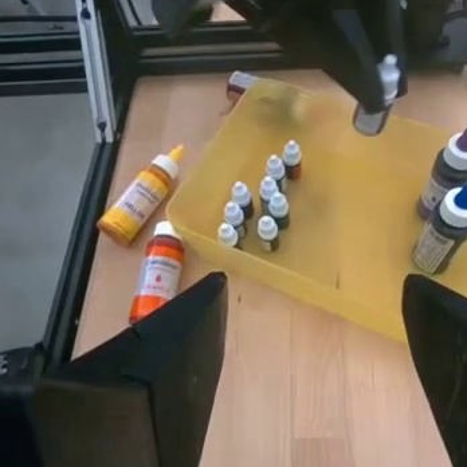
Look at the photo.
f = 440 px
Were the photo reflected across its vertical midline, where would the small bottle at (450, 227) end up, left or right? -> Left.
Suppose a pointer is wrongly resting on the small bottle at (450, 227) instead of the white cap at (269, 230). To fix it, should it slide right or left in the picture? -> Left.
